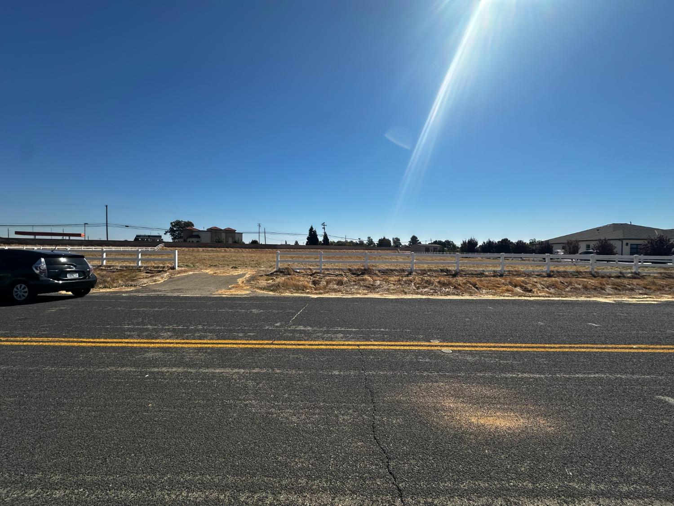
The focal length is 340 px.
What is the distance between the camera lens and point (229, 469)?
2.37 metres

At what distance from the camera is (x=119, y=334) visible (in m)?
5.77

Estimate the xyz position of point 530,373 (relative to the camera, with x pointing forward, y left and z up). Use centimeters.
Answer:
(421, -242, -151)

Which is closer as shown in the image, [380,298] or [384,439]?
[384,439]

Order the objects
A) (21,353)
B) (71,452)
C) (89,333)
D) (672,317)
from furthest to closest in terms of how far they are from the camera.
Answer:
(672,317), (89,333), (21,353), (71,452)

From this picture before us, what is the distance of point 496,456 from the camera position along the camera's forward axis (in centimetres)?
256

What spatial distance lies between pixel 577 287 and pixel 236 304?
13.2 m

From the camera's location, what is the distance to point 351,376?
158 inches

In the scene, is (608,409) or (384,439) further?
(608,409)

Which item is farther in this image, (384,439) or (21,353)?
(21,353)

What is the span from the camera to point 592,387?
3.78 meters

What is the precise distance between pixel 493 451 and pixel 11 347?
6462mm

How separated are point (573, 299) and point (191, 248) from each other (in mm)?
55688

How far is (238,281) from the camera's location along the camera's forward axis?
1387cm

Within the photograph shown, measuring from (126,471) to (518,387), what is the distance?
12.5 ft

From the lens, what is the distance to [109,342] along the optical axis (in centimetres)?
525

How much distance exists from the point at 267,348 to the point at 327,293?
689cm

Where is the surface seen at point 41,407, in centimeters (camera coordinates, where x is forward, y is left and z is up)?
(318, 280, -146)

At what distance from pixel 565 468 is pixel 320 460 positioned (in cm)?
178

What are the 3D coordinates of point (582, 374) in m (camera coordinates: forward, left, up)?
(4.14, -3.03, -1.50)

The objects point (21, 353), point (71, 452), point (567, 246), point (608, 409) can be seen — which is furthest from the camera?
point (567, 246)

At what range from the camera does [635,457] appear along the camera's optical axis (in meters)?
2.54

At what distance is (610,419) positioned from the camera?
121 inches
